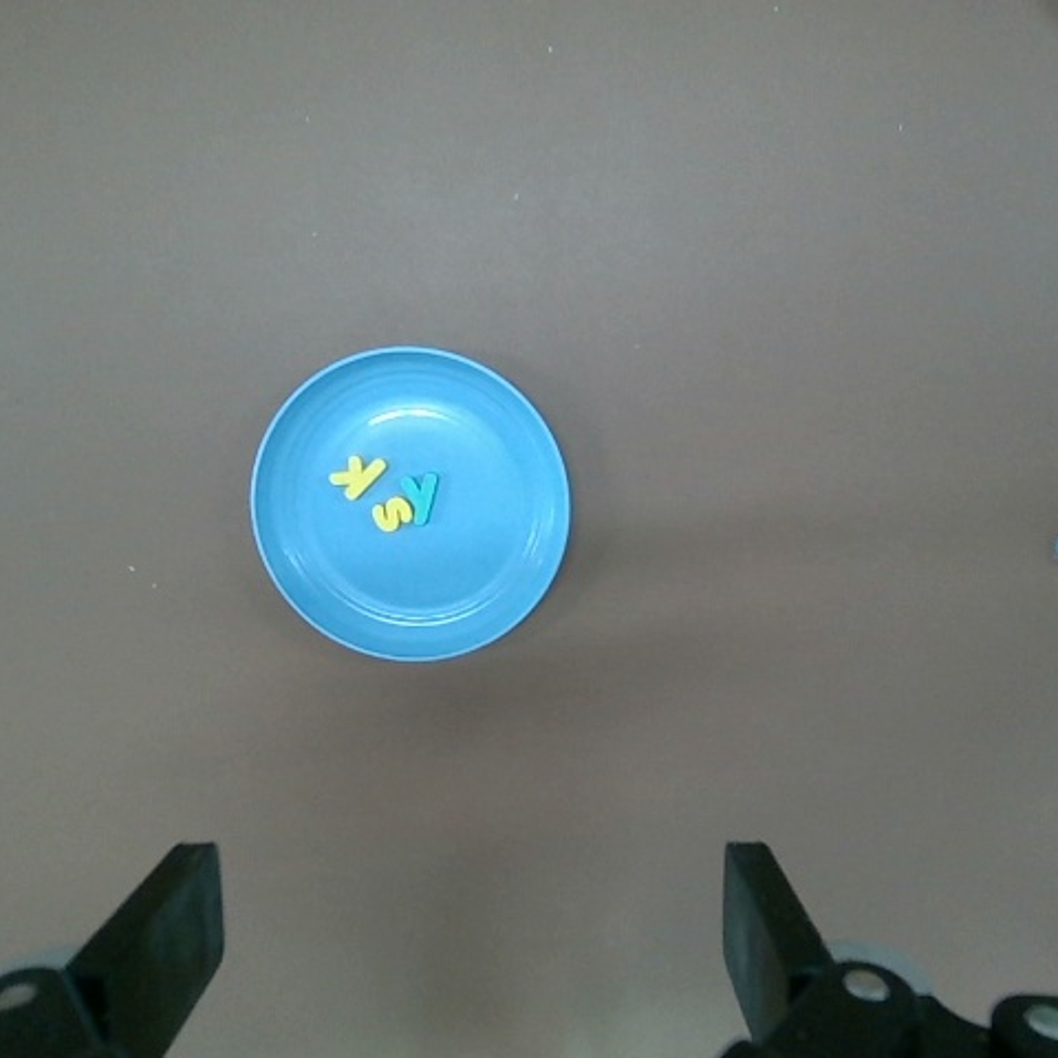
The width of the blue plate seen at column 422, row 567 is 195 mm.
The blue plate seen at column 422, row 567 has a depth from the camera of 555 mm.
